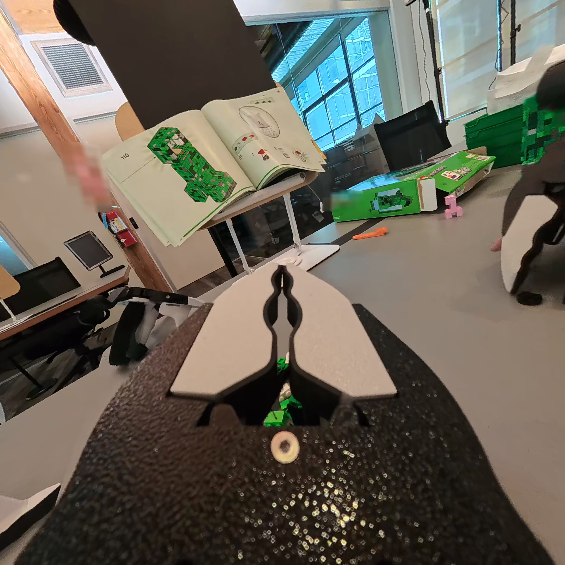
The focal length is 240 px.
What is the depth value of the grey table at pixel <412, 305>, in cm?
26.4 centimetres
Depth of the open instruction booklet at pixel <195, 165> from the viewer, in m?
0.392 metres
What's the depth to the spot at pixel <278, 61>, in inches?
160.1 inches
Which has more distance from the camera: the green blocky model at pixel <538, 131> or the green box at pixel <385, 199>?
the green box
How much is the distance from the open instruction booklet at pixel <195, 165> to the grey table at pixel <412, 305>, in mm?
385 millimetres
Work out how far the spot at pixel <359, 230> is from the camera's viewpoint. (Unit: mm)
580 millimetres
